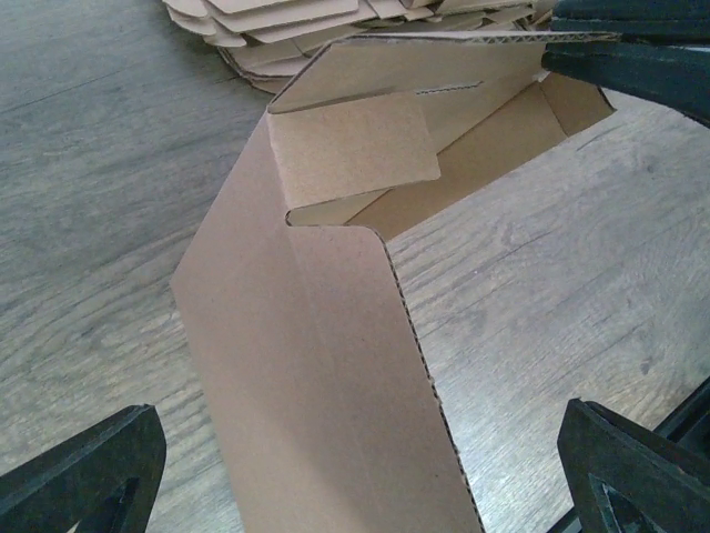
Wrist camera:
Measured left/right from the fingertips, the paper box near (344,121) sits 0.5cm to the left.
The camera's distance to the paper box comes out to 11.2cm.
In the gripper's own frame, the paper box's up/down displacement from the approach line is 5.9cm up.
